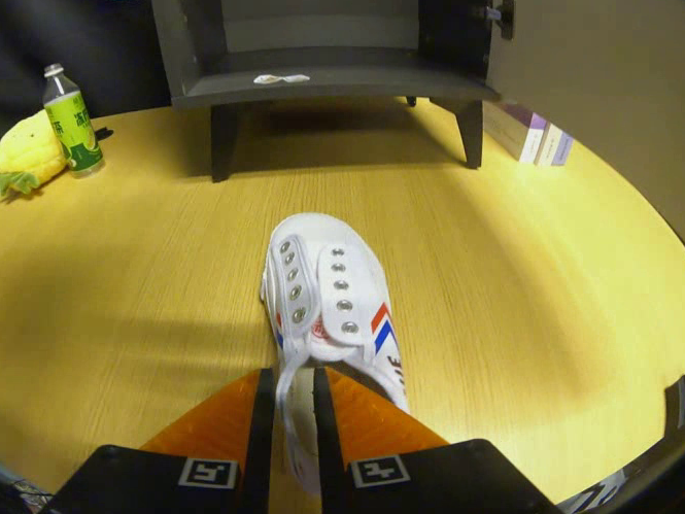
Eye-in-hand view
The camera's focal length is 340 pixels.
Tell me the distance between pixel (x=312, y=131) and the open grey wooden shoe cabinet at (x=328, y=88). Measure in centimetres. 17.7 centimetres
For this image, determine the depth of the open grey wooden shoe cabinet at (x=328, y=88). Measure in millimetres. 288 millimetres
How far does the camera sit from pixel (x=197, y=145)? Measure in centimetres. 43.6 centimetres
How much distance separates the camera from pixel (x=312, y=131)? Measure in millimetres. 461 millimetres
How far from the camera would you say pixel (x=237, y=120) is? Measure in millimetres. 345 millimetres
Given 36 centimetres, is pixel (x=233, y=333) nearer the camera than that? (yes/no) yes
